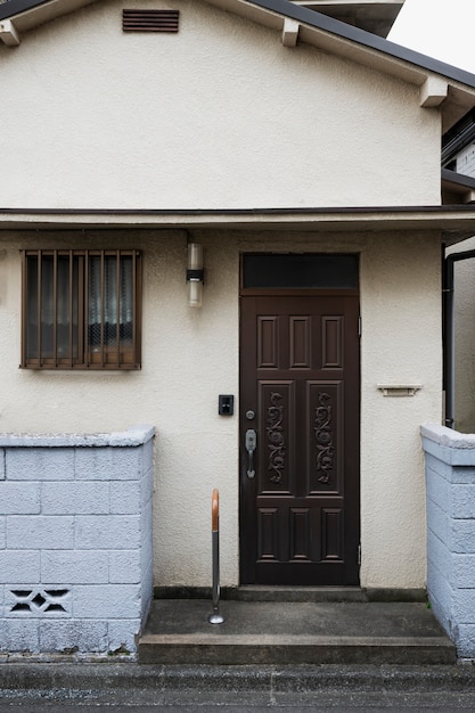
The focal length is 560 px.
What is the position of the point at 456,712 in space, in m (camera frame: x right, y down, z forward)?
(1.44, 2.35, 3.71)

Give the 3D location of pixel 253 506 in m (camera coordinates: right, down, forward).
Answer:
(0.14, 1.35, 5.05)

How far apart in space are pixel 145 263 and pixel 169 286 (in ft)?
0.98

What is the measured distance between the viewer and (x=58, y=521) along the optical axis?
4234 millimetres

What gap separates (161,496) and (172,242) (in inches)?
89.3

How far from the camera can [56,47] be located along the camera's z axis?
4.89 m

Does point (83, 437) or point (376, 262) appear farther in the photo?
point (376, 262)

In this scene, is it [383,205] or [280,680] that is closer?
[280,680]

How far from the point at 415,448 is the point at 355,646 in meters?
1.71

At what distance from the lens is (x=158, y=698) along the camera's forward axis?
3.87 m

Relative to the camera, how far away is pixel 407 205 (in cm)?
482

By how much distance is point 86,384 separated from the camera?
16.5 ft

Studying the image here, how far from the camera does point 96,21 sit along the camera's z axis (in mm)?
4910

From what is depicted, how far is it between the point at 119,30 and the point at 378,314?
338cm

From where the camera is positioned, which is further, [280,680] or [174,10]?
[174,10]

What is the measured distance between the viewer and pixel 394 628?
174 inches

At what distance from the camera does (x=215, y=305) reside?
503 cm

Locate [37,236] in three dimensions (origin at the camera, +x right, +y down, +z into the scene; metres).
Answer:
(-1.79, -1.07, 5.02)

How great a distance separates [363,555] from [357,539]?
0.14m

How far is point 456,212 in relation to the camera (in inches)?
175

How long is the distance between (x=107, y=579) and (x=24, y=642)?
781 mm
